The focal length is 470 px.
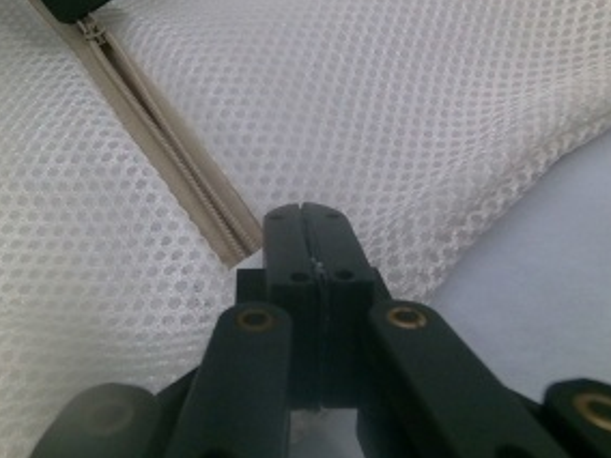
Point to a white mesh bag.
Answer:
[452, 69]

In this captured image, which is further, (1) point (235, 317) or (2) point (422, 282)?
(2) point (422, 282)

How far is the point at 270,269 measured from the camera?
0.07 meters

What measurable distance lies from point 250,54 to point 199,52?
17 mm

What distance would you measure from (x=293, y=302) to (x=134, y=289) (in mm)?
34

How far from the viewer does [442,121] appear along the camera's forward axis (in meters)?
0.12

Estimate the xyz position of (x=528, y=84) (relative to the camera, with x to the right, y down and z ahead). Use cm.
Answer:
(6.9, -4.5, 15.2)

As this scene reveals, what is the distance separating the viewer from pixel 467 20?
162 millimetres

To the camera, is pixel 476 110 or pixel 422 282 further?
pixel 476 110

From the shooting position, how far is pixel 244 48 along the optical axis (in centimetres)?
15.2

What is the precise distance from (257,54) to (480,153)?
0.08m

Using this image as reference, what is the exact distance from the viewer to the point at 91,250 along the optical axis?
91 mm

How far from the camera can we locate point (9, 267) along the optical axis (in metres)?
0.09

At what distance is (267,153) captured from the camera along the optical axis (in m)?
0.11

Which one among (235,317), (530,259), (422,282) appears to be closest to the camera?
(235,317)

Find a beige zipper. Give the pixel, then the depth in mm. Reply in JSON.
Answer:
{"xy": [173, 140], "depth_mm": 114}

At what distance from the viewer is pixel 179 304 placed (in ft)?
0.28

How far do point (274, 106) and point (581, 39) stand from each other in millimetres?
103

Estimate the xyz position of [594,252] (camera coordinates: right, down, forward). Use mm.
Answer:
(73, 6, 126)
